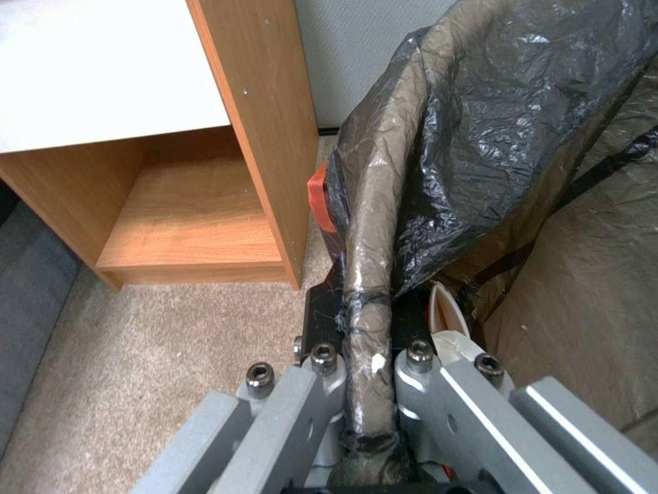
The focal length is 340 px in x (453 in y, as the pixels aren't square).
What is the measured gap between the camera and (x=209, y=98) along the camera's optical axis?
373 mm

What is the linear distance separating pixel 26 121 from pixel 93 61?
0.145m

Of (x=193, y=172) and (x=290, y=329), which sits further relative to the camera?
(x=193, y=172)

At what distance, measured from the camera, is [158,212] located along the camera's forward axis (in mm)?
659

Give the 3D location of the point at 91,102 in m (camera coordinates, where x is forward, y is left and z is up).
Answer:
(0.388, 0.278, 0.129)

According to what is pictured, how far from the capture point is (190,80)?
35.9 cm

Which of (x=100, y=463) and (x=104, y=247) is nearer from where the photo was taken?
(x=100, y=463)

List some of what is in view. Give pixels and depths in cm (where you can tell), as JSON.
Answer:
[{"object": "bedside cabinet", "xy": [260, 138], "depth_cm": 44.1}, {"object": "black bag", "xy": [480, 138]}]

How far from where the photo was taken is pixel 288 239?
0.551 meters

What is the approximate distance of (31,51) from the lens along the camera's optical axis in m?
0.346

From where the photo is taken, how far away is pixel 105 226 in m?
0.644

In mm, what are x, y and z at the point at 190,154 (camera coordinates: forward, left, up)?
(721, 299, 155)

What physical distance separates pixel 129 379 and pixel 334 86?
0.573 m

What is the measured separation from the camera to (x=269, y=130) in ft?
1.555

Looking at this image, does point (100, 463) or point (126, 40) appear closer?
point (126, 40)

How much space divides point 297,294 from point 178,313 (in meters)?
0.230

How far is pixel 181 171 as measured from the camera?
2.300 feet

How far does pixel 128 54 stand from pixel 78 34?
0.152 feet
